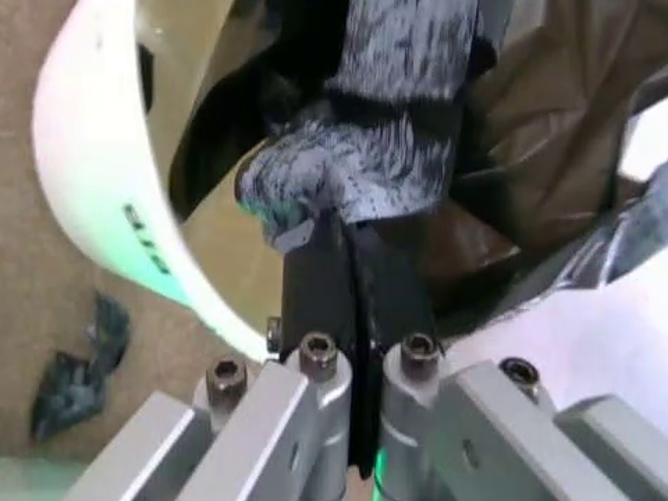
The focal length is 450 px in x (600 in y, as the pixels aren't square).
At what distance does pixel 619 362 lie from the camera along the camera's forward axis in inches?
24.31

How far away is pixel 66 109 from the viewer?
27.3 centimetres

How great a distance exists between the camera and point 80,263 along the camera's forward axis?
382mm

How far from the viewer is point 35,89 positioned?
0.35 meters

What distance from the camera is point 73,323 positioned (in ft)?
1.25

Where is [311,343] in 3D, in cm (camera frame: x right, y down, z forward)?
(-0.5, 1.4, 9.2)

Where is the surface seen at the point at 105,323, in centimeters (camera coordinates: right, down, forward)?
(-20.9, 5.0, 40.1)

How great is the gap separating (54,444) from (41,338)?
70mm

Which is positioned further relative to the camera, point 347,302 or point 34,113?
point 34,113

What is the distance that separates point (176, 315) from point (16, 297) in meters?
0.15

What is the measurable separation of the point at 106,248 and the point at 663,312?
0.65 meters

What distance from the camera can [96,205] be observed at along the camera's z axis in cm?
26.5

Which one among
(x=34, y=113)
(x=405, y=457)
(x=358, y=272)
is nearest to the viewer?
(x=405, y=457)

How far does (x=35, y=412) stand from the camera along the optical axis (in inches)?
14.19

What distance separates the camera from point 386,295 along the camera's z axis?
0.11m

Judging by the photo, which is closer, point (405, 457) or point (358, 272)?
point (405, 457)

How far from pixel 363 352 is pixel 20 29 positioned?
1.269ft

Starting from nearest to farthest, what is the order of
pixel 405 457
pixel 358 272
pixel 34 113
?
pixel 405 457 → pixel 358 272 → pixel 34 113

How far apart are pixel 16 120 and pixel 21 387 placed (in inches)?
6.40

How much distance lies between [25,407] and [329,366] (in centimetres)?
37.5

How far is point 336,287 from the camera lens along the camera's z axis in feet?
0.35

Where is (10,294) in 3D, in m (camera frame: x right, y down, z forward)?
(-0.259, 0.026, 0.344)
